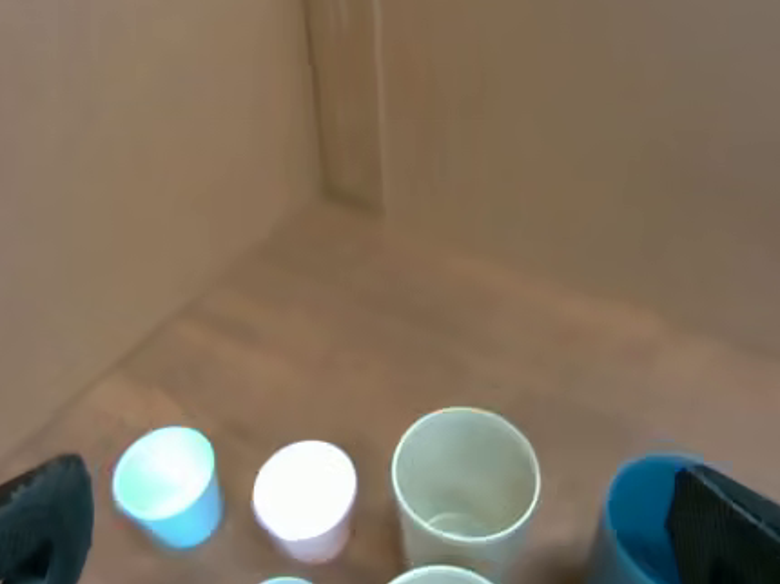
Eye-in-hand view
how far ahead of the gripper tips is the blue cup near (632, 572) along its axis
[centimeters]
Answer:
14.5 centimeters
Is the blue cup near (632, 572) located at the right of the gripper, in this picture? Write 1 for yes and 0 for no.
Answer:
1
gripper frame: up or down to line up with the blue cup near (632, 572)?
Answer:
down
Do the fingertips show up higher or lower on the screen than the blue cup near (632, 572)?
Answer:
higher
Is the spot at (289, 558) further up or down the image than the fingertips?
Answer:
down
